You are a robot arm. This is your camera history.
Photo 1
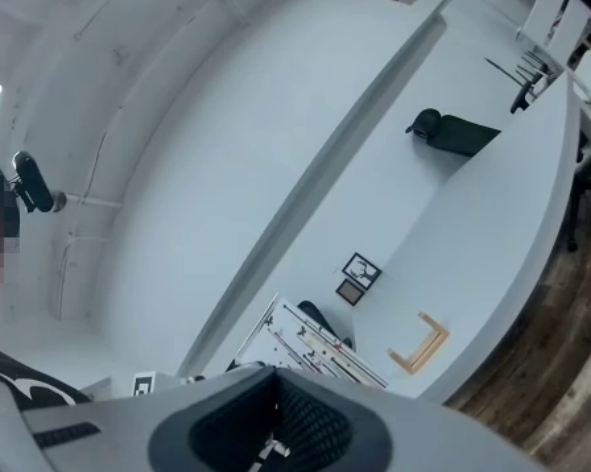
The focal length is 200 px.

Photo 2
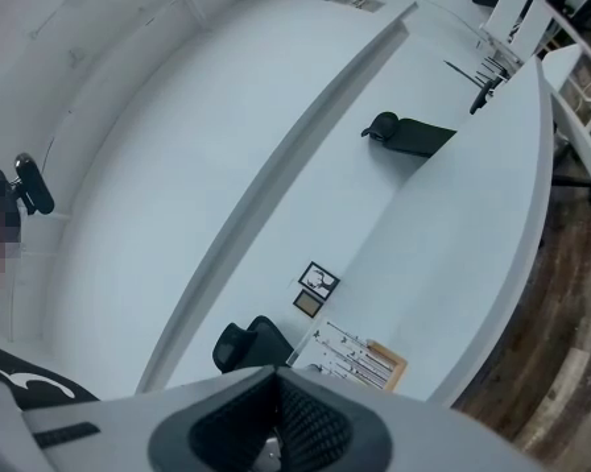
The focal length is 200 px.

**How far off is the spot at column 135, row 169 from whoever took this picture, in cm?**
118.0 centimetres.

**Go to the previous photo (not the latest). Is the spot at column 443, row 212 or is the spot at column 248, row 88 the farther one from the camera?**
The spot at column 248, row 88.

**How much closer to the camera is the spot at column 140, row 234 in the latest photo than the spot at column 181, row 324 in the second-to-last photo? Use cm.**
20.9 centimetres.

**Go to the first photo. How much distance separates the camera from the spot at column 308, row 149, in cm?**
116.8 centimetres.

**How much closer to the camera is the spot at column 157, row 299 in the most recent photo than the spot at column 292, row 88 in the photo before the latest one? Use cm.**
18.9 centimetres.

